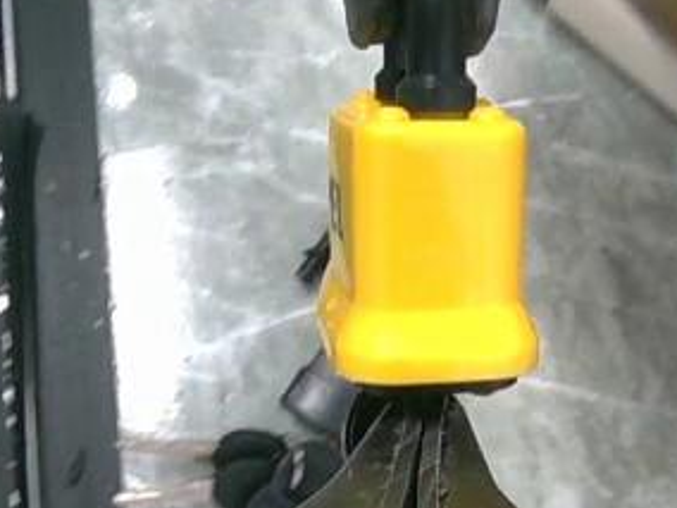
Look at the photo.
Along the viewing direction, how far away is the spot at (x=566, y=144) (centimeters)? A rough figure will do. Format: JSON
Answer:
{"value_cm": 41}
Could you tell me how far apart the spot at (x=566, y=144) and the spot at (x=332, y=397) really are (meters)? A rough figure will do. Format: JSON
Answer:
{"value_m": 0.16}
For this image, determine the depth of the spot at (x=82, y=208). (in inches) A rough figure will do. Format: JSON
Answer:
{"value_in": 17}
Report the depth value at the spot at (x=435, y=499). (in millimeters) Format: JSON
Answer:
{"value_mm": 101}
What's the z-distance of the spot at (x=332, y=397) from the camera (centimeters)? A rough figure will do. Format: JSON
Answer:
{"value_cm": 36}
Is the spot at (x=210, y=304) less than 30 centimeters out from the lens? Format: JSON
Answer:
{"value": false}
